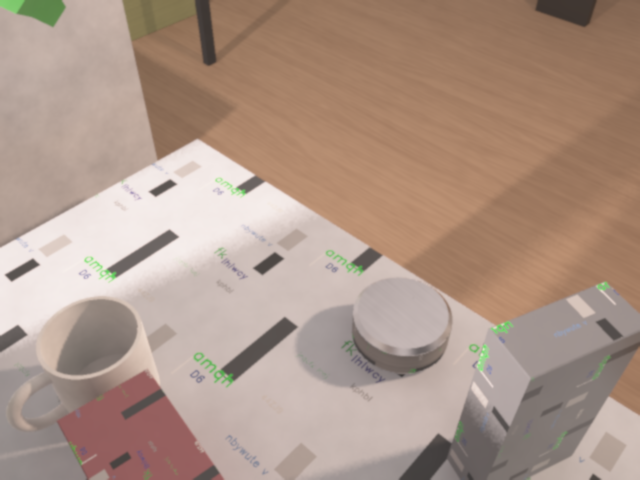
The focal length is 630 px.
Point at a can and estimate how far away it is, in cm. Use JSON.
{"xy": [401, 325], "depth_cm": 52.4}
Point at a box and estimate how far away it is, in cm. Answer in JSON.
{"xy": [543, 384], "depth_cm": 35.1}
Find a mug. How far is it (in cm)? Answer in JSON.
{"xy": [84, 351], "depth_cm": 51.9}
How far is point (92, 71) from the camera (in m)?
0.760
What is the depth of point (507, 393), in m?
0.365
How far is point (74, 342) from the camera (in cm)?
50.5
